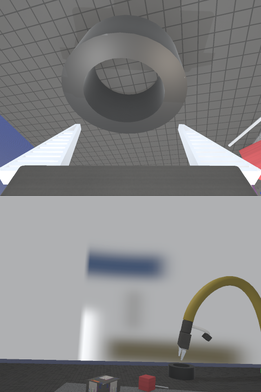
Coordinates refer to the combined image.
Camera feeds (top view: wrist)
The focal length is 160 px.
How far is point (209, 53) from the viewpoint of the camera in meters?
0.173

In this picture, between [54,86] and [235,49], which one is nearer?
[235,49]

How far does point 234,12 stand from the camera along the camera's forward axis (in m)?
0.148

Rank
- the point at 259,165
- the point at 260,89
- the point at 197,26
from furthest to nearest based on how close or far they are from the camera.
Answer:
the point at 259,165 → the point at 260,89 → the point at 197,26

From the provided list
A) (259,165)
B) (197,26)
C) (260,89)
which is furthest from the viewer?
(259,165)

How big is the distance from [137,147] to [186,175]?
0.224 metres

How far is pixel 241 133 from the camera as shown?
0.820 ft

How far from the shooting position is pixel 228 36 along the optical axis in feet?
0.529

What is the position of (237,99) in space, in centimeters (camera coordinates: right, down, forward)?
(13.7, 0.2, 21.1)

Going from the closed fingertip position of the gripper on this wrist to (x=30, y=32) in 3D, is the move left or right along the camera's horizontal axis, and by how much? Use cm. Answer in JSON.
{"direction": "left", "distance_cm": 10.2}

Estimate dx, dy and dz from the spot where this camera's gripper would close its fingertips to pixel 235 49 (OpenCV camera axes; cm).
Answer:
(10.8, -7.3, 3.5)

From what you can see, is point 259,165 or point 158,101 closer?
point 158,101

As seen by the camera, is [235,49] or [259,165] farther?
[259,165]

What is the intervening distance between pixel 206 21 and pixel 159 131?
16.7 centimetres

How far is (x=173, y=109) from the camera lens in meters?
0.163

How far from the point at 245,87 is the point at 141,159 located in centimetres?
21.3

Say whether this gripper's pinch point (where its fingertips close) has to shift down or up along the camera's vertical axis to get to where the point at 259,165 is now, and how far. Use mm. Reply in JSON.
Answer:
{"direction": "down", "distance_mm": 77}

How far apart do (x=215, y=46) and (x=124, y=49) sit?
10.1 centimetres

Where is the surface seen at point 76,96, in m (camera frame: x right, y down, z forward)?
(-0.053, -0.001, 0.160)

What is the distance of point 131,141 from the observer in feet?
0.924

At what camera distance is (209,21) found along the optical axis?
15.4cm

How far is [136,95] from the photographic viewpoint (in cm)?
21.2

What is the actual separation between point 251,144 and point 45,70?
0.326m

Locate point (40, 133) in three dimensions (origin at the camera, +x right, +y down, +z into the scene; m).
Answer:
(-0.155, 0.062, 0.285)

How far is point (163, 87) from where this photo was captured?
0.531 feet

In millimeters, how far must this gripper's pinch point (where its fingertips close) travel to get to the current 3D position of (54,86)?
133

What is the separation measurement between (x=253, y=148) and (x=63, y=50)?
309mm
